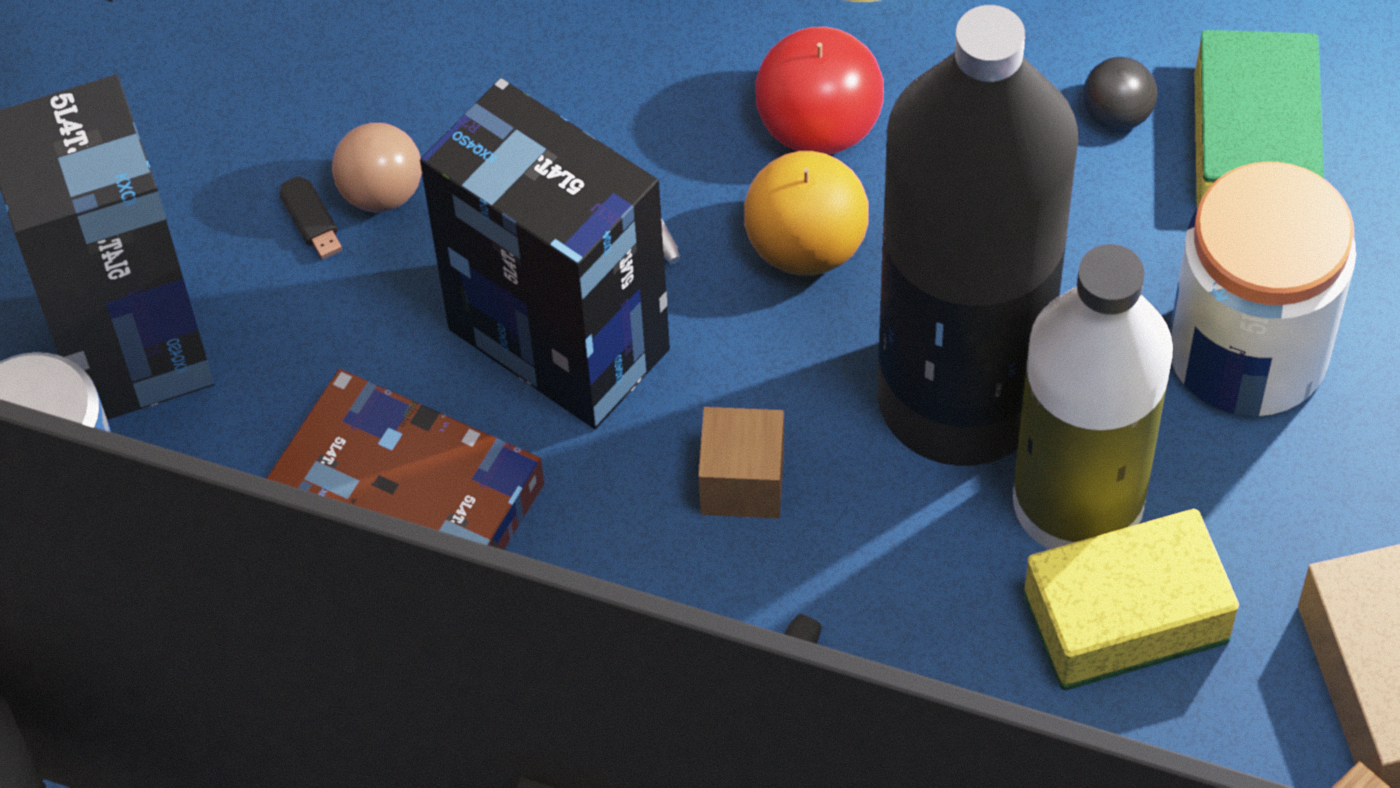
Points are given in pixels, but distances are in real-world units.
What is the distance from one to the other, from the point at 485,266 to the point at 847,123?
0.743 feet

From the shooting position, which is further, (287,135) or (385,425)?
(287,135)

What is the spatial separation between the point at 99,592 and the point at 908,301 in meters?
0.459

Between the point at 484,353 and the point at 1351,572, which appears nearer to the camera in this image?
the point at 1351,572

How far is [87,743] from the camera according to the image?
4.915 ft

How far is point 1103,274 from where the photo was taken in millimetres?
1544

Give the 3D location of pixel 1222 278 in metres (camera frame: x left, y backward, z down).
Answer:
(-0.255, -1.659, -0.056)

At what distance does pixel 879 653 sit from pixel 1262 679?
189mm

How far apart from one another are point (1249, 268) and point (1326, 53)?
25.8cm

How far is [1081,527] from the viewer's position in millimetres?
1686

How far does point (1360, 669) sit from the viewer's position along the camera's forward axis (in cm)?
162.6

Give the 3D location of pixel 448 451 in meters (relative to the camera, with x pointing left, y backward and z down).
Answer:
(0.127, -1.720, 0.029)

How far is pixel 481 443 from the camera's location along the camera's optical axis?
5.649 feet

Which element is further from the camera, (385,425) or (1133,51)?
(1133,51)

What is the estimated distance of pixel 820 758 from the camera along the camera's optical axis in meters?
1.243

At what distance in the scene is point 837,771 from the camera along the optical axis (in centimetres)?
124.8

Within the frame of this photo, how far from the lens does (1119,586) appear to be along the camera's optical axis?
1657mm
